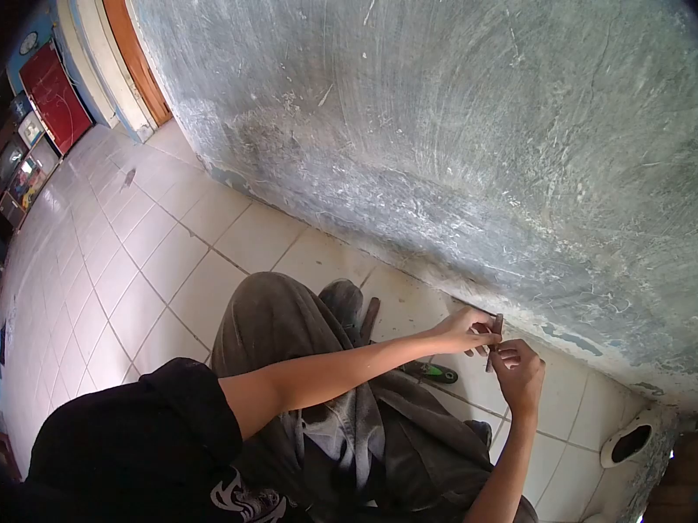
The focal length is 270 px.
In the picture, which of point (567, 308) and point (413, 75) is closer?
point (413, 75)

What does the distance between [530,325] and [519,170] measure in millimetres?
382

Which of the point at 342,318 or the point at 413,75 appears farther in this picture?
the point at 342,318

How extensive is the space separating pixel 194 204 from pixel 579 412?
1.235 metres

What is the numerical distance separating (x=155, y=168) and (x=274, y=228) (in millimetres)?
799

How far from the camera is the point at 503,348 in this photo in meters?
0.342

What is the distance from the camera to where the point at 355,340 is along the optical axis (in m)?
0.455

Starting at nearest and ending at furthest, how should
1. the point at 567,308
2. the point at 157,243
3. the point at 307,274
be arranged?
the point at 567,308 → the point at 307,274 → the point at 157,243

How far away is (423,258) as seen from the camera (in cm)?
50.3

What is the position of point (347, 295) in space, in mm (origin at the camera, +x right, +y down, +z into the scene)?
(-2, 58, 456)

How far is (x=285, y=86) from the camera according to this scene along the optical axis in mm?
326

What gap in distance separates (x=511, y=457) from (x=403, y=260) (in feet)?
1.406

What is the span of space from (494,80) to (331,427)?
1.433 ft

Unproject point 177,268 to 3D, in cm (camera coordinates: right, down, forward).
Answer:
(-48.7, 1.7, 65.2)

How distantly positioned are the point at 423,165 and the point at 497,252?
0.573 ft

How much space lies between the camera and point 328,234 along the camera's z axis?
657 millimetres

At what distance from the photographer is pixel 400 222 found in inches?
17.87

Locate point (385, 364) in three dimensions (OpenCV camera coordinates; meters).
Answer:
(0.044, 0.127, 0.314)

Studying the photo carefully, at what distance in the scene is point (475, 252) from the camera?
400mm

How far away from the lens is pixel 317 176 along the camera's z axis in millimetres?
483

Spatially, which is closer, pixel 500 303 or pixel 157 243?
pixel 500 303

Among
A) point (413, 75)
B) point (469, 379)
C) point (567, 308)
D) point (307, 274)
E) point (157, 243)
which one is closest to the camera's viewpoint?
point (413, 75)

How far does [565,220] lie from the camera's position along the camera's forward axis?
0.792 ft
